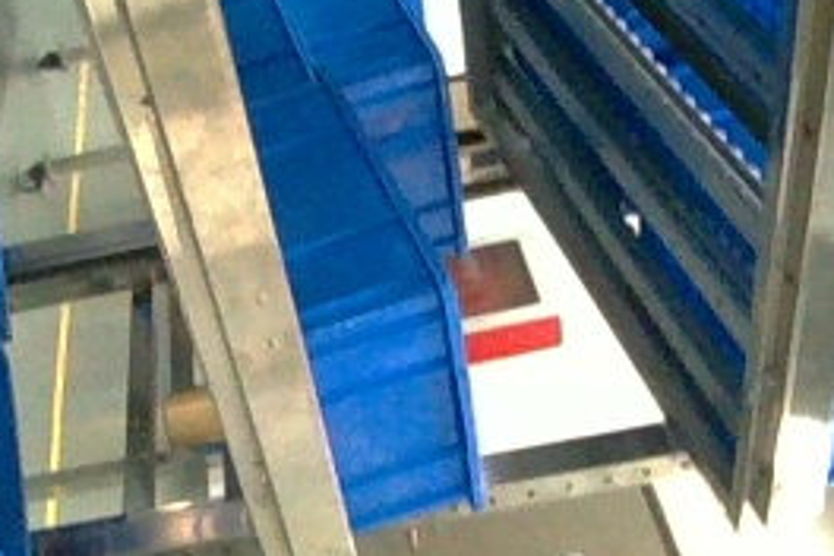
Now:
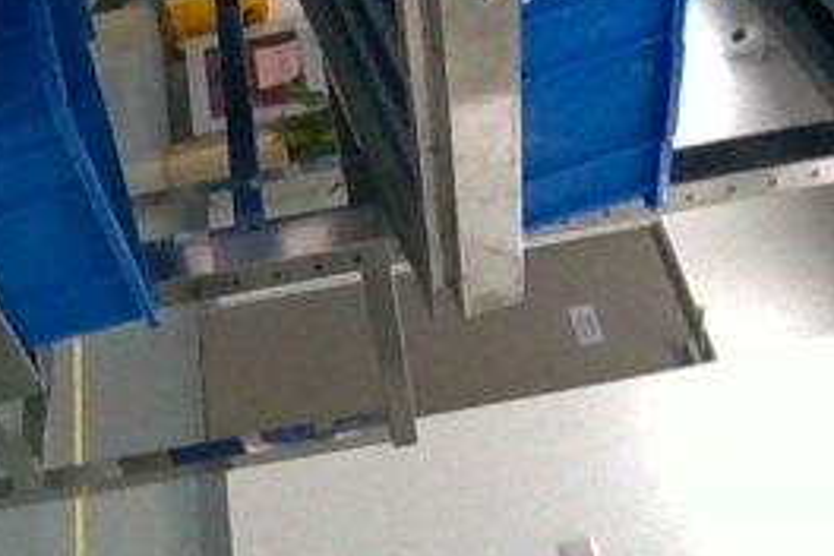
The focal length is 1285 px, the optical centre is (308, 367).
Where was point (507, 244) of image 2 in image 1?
[338, 545]
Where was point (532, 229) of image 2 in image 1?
[364, 529]
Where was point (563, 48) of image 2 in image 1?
[360, 378]
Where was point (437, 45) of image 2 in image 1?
[238, 380]
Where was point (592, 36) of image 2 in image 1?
[385, 367]
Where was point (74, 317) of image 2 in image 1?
out of view
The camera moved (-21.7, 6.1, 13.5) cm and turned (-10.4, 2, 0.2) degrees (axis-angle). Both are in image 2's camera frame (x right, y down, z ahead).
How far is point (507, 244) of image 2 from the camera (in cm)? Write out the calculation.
Same point in image 1: (338, 545)
Lens distortion: small
Corrected for the turn = (338, 545) rotated by (10.4, -2, -0.2) degrees = (293, 311)
Disparity in x = 293 - 507 = -214 px
Pixels from centre = 293 - 308 = -15 px
Depth = (focal length * move right - pixels from centre * move ahead) / disparity = (1285 * (-21.7) - (-15) * 13.5) / (-214) = (-27884.5 - (-202.5)) / (-214) = -27682 / (-214) = 129.4 cm
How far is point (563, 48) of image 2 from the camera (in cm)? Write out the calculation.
Same point in image 1: (360, 378)
Lens distortion: small
Corrected for the turn = (360, 378) rotated by (10.4, -2, -0.2) degrees = (315, 142)
Disparity in x = 315 - 563 = -248 px
Pixels from centre = 315 - 308 = 7 px
Depth = (focal length * move right - pixels from centre * move ahead) / disparity = (1285 * (-21.7) - 7 * 13.5) / (-248) = (-27884.5 - 94.5) / (-248) = -27979 / (-248) = 112.8 cm
